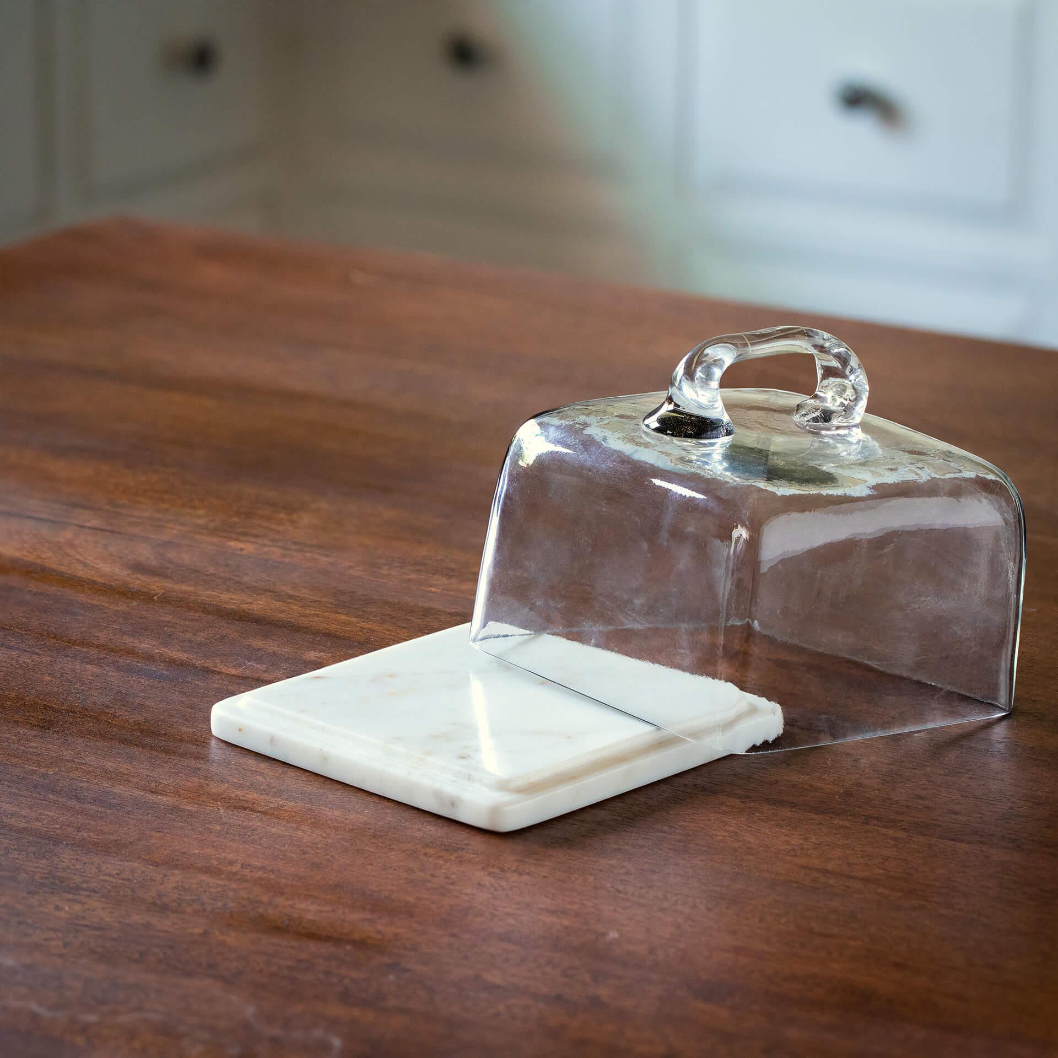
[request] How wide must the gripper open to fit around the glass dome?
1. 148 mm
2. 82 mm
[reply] 1
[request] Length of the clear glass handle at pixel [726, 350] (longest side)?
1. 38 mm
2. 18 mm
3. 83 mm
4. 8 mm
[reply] 3
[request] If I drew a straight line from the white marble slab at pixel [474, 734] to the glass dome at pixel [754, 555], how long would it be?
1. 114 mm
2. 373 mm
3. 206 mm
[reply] 1
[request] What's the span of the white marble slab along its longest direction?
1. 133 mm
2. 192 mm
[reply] 2
